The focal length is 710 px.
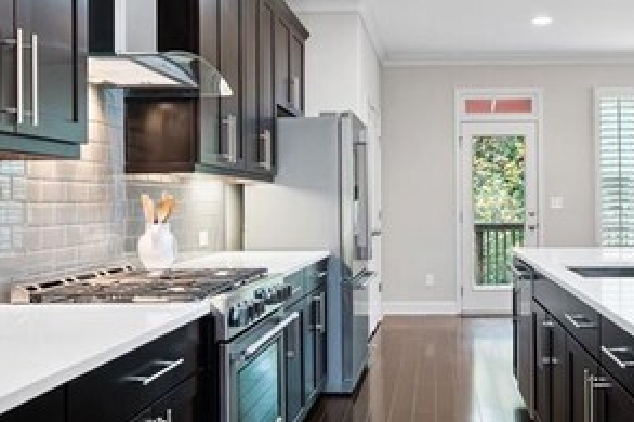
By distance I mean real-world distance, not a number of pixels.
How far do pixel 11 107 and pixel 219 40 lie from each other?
174 cm

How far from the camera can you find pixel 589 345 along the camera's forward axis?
2117mm

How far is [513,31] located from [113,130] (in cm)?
451

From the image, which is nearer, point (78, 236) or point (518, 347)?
point (78, 236)

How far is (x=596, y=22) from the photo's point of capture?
19.9ft

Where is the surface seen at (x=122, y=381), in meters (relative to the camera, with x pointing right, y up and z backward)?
(-0.42, -0.38, -1.65)

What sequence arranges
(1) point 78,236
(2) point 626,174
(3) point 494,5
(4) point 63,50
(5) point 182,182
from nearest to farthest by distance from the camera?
1. (4) point 63,50
2. (1) point 78,236
3. (5) point 182,182
4. (3) point 494,5
5. (2) point 626,174

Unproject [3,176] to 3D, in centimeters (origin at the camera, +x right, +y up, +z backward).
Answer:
(-95, 11, -232)

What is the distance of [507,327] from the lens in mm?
6579

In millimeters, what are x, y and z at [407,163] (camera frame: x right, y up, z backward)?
(996, 515, -7560)

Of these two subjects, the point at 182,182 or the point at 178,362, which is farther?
the point at 182,182

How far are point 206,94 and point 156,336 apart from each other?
4.53ft

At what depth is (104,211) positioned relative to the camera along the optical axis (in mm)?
3007

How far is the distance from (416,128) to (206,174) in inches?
181

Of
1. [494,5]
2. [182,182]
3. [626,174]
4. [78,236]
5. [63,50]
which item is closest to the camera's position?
[63,50]

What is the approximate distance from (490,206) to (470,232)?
0.36 meters

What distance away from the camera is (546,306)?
2.98 meters

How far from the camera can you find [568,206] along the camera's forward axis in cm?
735

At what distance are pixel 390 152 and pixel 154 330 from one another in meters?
5.98

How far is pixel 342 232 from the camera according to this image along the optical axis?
441 cm

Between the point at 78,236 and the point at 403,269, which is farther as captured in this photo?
the point at 403,269

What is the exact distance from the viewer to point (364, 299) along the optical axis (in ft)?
15.9

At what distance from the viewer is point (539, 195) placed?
738 centimetres
